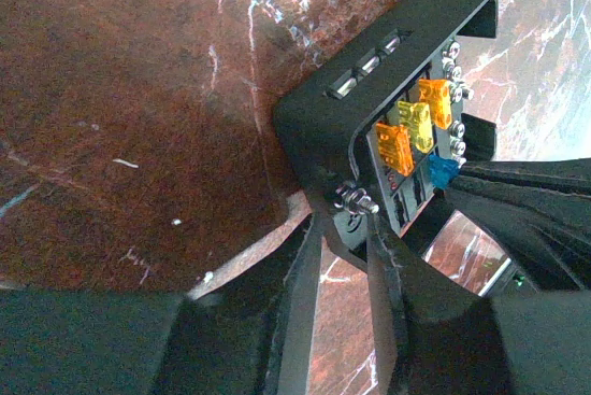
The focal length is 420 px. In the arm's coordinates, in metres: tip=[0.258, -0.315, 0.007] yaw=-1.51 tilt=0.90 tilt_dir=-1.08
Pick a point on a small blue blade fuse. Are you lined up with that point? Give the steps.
Small blue blade fuse: pixel (443, 168)
Spot straight below the gripper: (327, 217)
Error right in the picture: about 0.046 m
Error up in the picture: about 0.005 m
Picture right, in the arm's axes = (cos(yaw), sin(yaw)) = (cos(-1.51), sin(-1.51)) = (0.061, -0.998)
Picture up, in the arm's axes = (-sin(yaw), cos(yaw)) = (0.998, 0.061)
Move = error right * picture right + error up * picture up = 0.046 * (0.061, -0.998) + 0.005 * (0.998, 0.061) = (0.008, -0.046) m
Goal = tip + move = (0.258, -0.315) + (0.008, -0.046) = (0.266, -0.361) m
Distance to move = sqrt(0.008^2 + (-0.046)^2) = 0.047 m
Lined up (within 0.02 m)? 0.047 >= 0.02, so no
